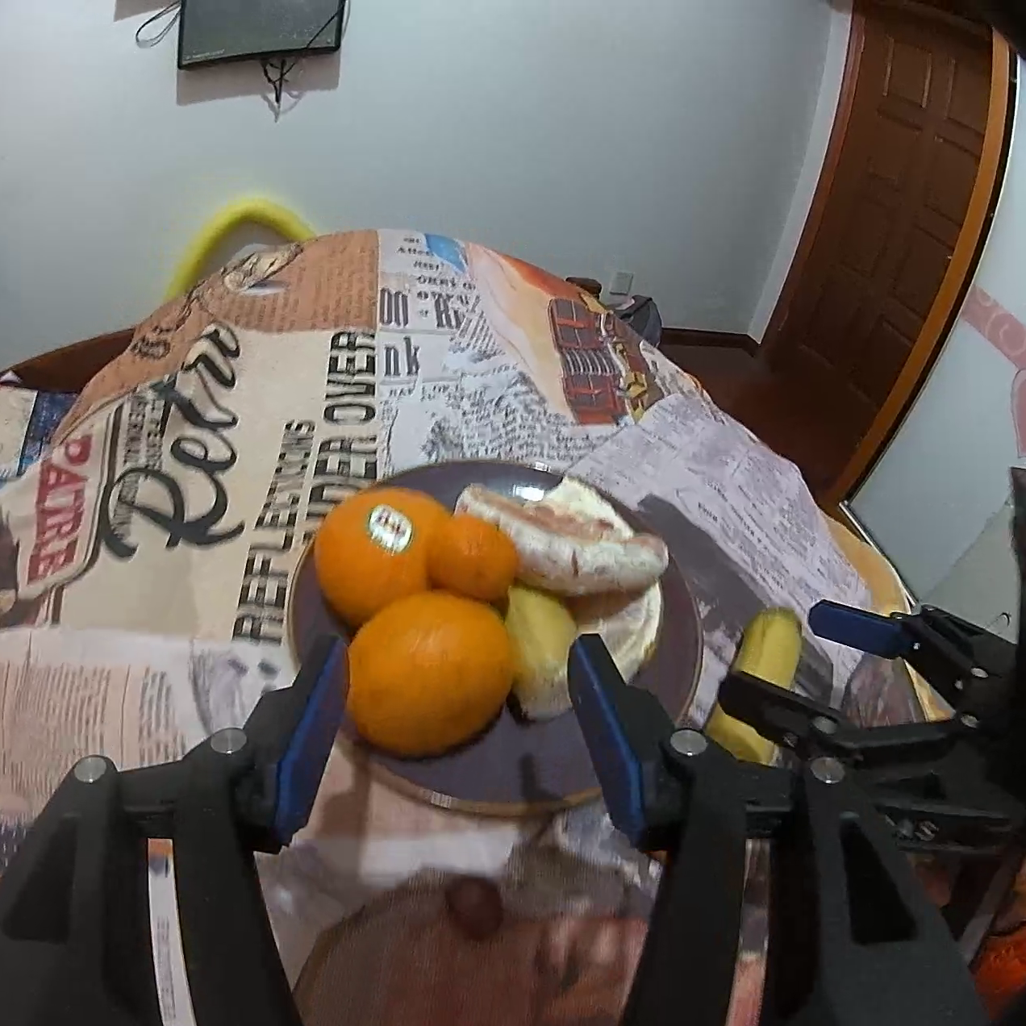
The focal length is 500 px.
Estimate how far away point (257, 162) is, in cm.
94.5
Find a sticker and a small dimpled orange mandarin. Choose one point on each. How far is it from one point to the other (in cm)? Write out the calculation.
Sticker: pixel (389, 529), depth ~ 18.8 cm
Small dimpled orange mandarin: pixel (470, 555), depth ~ 16.9 cm
Gap across the image ~ 3.1 cm
Depth gap = 18.8 - 16.9 = 1.9 cm
Straight-line distance = sqrt(gap across the image**2 + depth gap**2) = sqrt(3.1**2 + 1.9**2) = 3.6 cm
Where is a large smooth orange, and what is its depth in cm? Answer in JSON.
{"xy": [430, 668], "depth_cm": 15.2}
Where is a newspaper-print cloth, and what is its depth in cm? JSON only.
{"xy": [107, 606], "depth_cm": 19.5}
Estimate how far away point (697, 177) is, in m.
1.32
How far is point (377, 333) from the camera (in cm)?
43.9
